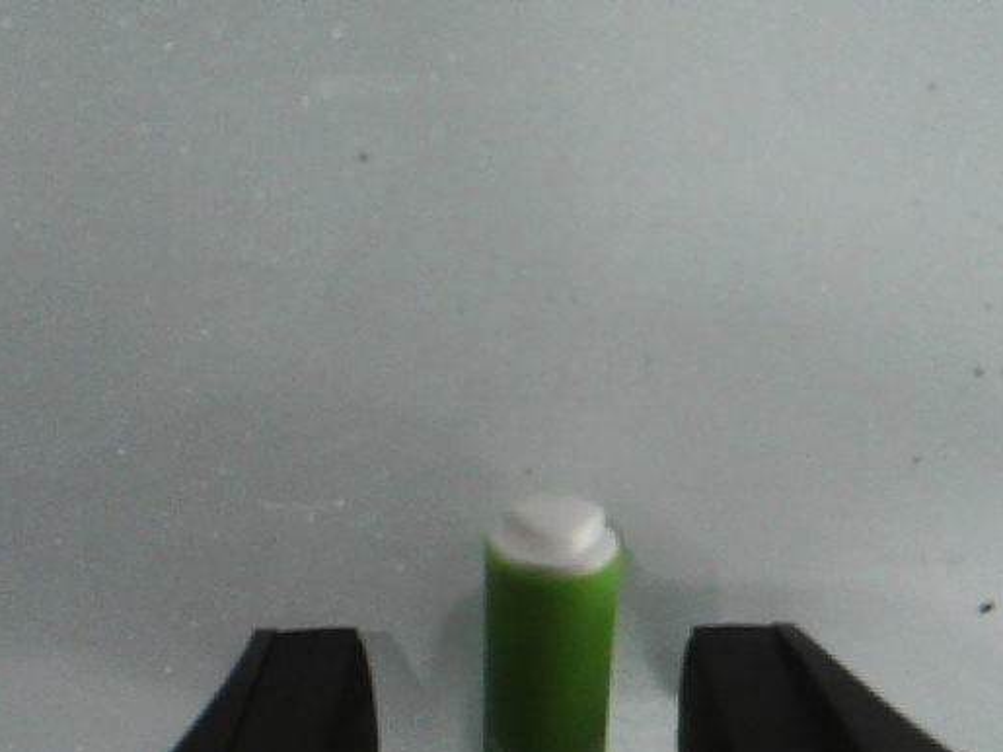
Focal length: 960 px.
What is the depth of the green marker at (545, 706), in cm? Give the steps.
Actual size ≈ 1.6 cm
Edges: (483, 705), (607, 707)
Size in pixels = √((607 − 483)² + (707 − 705)²) = 124 px
Distance = focal length × actual size / size in pixels = 960 × 1.6 / 124 = 12.4 cm
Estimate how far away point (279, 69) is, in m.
0.11
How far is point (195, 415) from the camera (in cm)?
11.7
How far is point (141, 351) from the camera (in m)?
0.12
